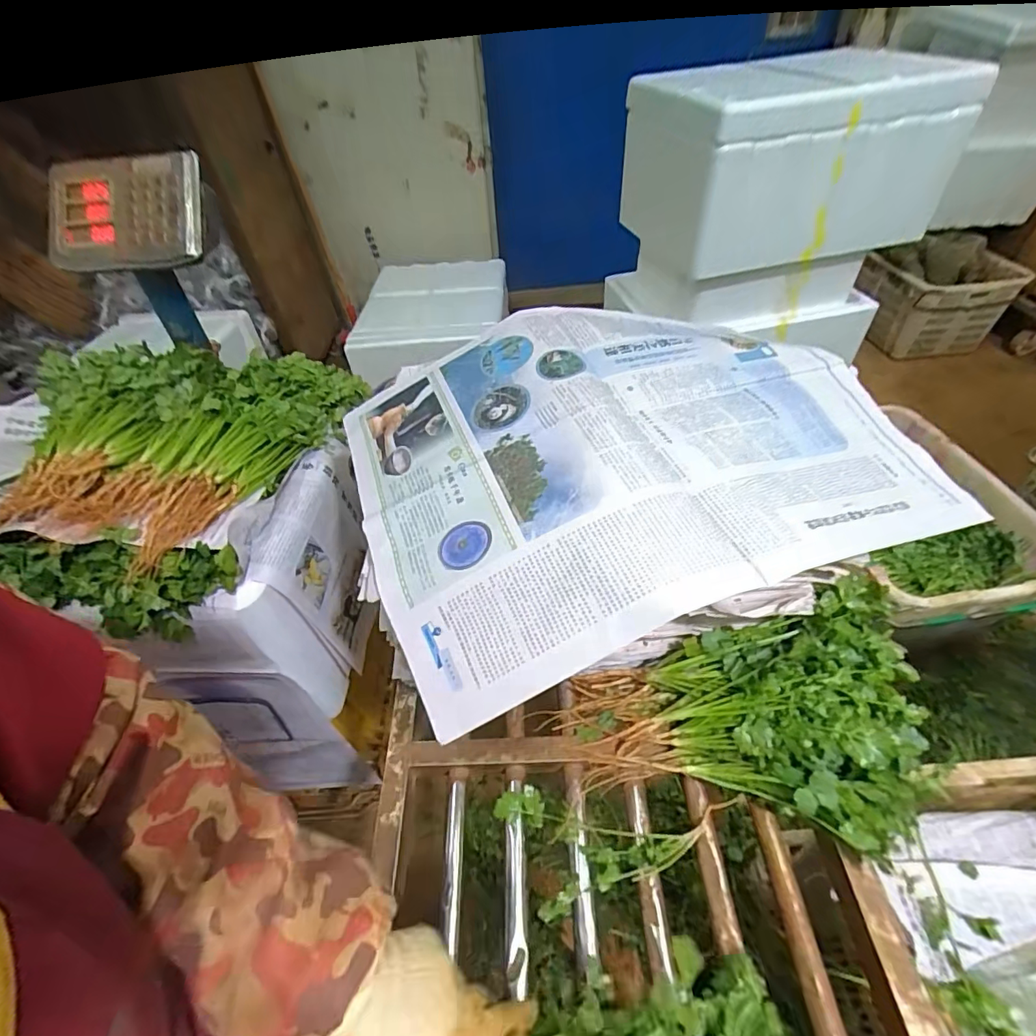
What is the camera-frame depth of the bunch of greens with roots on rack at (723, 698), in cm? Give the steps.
Edges: (561, 720), (927, 720)
True size parallel to the image plane ~ 34.3 cm
Size in the image = 927 - 561 = 366 px
Focal length ~ 500 px
Distance = focal length * true size / size in the image = 500 * 34.3 / 366 = 46.9 cm
